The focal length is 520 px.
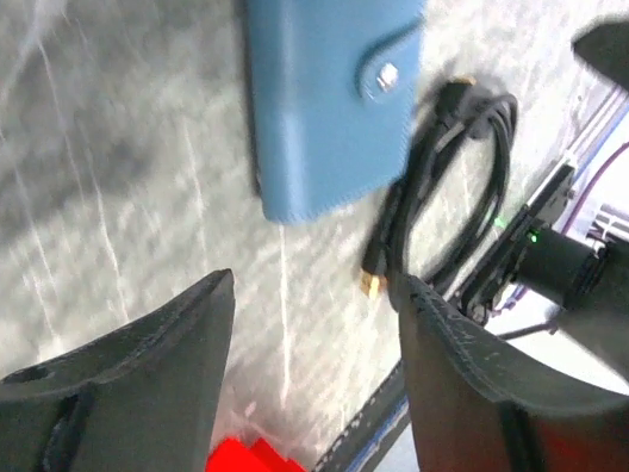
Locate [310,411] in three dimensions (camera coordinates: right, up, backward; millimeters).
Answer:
(-2, -114, -336)

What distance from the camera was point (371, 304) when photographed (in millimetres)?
329

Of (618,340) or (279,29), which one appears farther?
(279,29)

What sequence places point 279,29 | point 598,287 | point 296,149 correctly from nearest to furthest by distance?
1. point 279,29
2. point 296,149
3. point 598,287

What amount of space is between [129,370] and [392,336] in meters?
0.320

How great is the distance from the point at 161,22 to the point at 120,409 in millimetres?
115

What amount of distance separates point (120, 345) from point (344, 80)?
4.79 inches

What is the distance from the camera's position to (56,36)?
0.128m

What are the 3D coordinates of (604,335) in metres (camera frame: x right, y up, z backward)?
(0.066, -0.022, -0.113)

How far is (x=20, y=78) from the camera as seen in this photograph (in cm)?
12.7

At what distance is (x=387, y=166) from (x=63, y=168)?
12.6 centimetres

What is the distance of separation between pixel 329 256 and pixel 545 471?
21.9cm

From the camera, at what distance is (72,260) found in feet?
0.526

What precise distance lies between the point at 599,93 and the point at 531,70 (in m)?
0.201

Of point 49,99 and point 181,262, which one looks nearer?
point 49,99

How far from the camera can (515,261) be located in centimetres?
47.9

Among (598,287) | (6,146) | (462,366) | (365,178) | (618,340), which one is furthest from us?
(598,287)

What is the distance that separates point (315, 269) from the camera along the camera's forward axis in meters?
0.262

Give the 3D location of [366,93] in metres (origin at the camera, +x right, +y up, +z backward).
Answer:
(0.019, 0.052, -0.184)

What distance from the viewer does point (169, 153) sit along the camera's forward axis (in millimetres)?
168

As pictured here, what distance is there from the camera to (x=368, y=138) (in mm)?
202

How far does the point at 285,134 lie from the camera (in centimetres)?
17.7

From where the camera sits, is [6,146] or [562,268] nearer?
[6,146]
